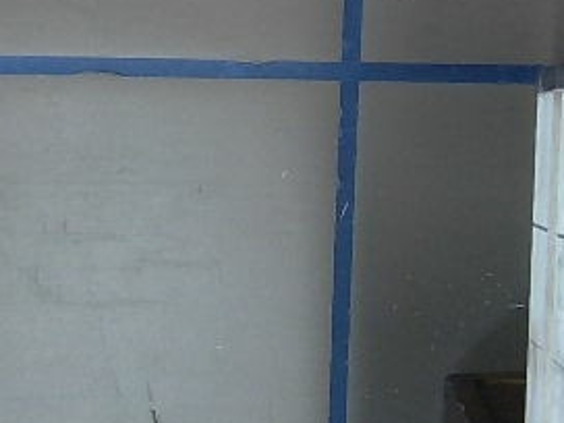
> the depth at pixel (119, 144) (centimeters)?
51.3cm
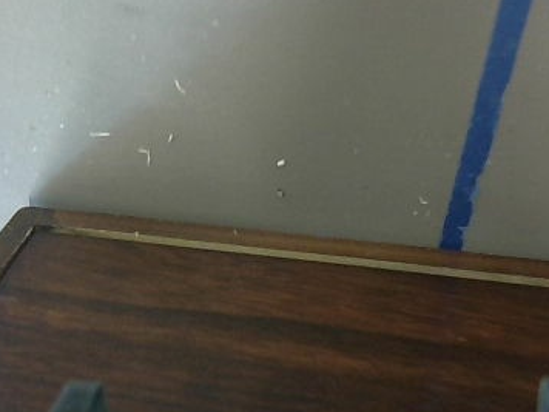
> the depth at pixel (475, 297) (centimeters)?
26.9cm
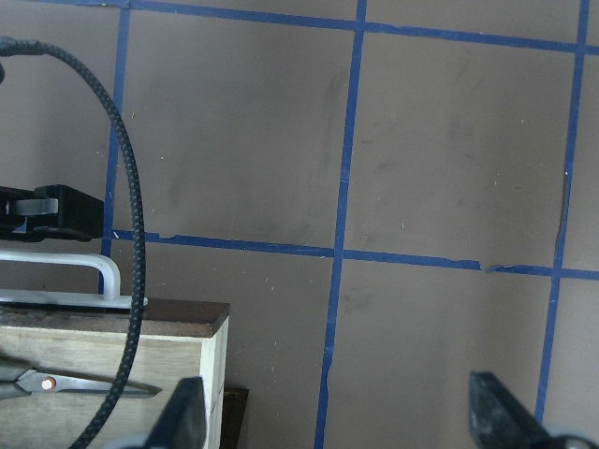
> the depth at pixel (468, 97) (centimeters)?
45.5cm
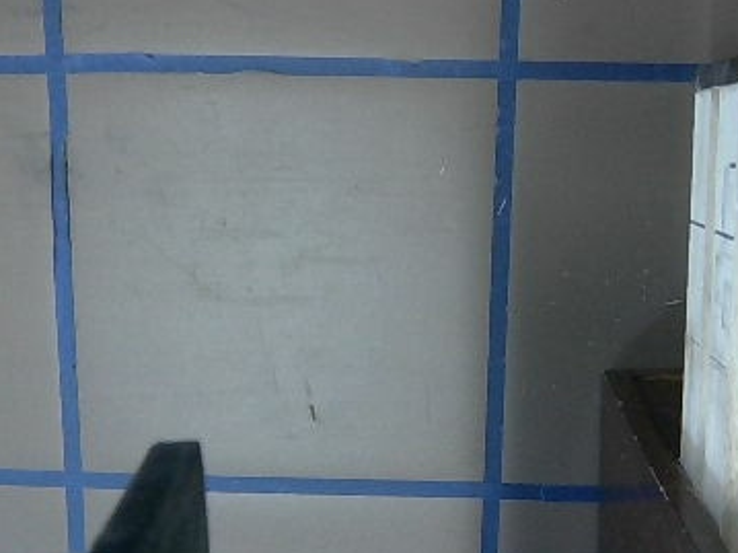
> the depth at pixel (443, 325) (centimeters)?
52.8cm
